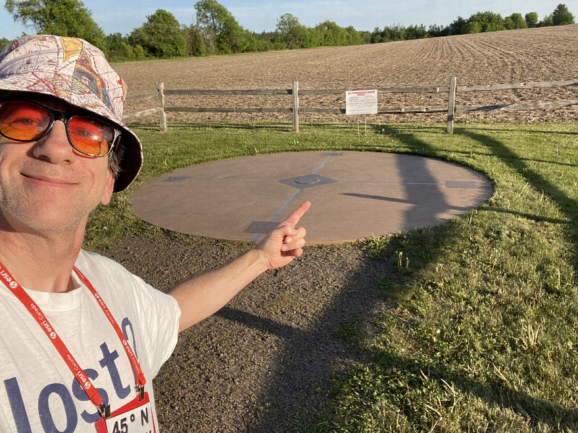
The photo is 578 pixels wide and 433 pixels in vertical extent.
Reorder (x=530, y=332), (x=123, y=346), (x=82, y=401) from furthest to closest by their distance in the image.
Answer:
(x=530, y=332) → (x=123, y=346) → (x=82, y=401)

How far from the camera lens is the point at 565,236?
17.8 ft

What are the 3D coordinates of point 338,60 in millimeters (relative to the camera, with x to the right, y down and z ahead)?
(5344, -16741, 57625)

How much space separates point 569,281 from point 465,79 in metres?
27.1

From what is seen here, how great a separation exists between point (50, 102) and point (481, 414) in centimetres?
260

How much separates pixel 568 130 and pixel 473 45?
61.1m

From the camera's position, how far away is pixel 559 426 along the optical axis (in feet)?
9.13

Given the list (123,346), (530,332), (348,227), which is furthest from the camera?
(348,227)

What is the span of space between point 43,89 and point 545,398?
2.97 metres

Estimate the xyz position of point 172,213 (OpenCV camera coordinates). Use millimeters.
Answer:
(-1469, -34, 6701)

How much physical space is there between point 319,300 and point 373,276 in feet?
2.10

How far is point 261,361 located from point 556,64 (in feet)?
122

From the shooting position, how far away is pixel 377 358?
11.4 feet

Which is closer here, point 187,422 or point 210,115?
point 187,422

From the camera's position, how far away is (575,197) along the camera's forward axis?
6.71 m

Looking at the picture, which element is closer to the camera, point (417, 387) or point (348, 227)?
point (417, 387)

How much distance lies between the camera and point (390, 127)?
1324 cm

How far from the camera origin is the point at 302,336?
385 cm

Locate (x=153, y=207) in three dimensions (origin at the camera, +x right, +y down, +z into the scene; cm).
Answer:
(-180, -12, 704)

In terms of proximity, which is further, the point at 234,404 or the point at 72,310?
the point at 234,404

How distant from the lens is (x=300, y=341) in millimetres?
3788

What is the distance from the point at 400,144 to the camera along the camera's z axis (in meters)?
10.5

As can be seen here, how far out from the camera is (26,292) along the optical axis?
1.27 m
